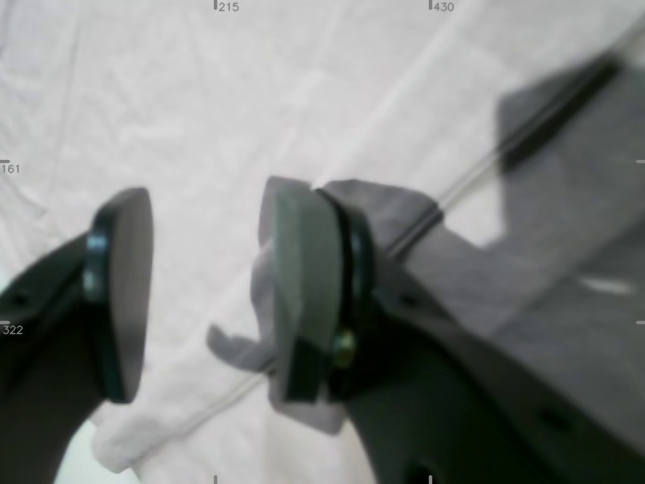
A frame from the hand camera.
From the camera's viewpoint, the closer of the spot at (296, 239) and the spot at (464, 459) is the spot at (464, 459).
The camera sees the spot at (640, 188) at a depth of 10.7 cm.
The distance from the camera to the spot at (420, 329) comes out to 8.0 cm.
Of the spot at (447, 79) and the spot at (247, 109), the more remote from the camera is the spot at (247, 109).
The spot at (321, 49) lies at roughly 14.2 cm from the camera.
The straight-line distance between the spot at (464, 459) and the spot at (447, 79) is 8.6 cm.
